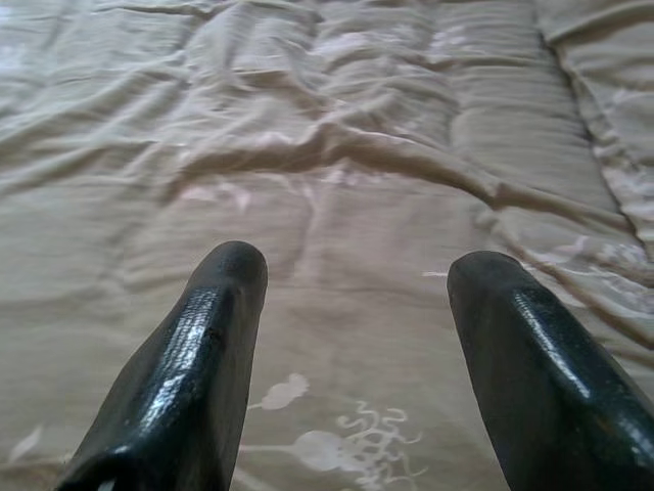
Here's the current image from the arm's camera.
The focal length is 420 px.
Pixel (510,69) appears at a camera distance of four hundred seventy-one millimetres.
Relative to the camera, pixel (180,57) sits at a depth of four hundred forty-seven millimetres.
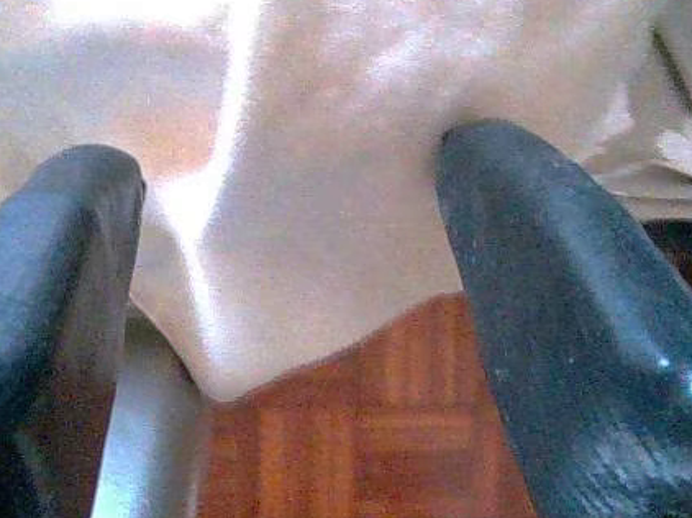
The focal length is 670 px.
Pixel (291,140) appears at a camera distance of ninety-five millimetres.
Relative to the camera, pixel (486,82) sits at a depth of ninety-four millimetres.
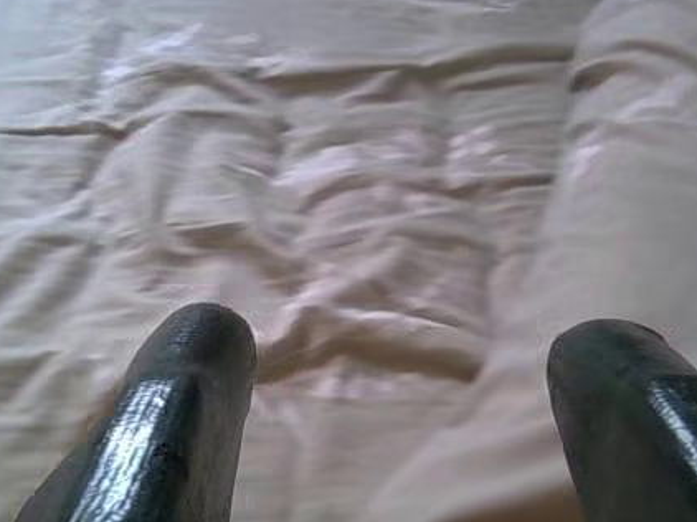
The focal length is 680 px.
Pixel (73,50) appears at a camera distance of six hundred forty millimetres.
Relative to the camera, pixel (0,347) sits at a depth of four hundred six millimetres.
